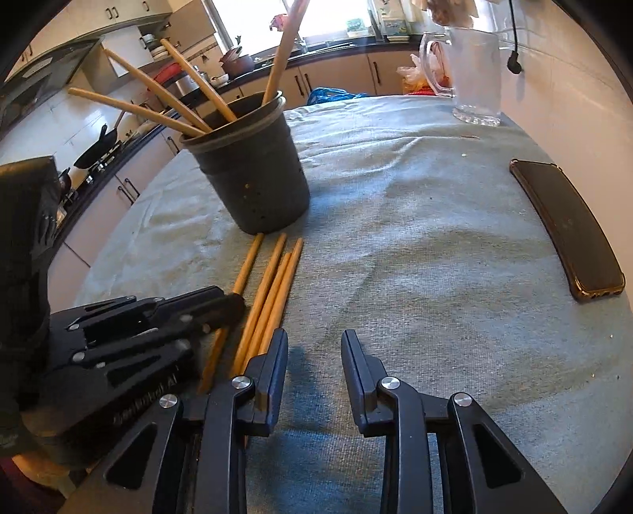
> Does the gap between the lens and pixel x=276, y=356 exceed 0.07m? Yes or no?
yes
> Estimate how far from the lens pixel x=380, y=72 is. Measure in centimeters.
Pixel x=380, y=72 sits about 90.5cm away.
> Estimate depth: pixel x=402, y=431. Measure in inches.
I'd estimate 2.1in.
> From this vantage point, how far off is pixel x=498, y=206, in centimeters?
15.5cm from the camera.
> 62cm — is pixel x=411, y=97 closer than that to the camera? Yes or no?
yes
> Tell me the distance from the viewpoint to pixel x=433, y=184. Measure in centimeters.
Approximately 18.8cm.
